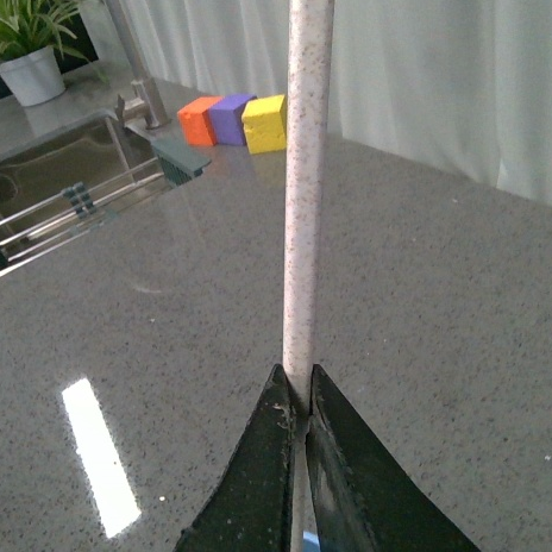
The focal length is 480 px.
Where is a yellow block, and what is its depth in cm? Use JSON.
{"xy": [264, 117], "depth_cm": 66.4}
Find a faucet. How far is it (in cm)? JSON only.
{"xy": [145, 106], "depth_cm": 87.6}
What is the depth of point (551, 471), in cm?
27.3
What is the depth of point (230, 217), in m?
0.588
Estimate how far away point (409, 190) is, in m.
0.536
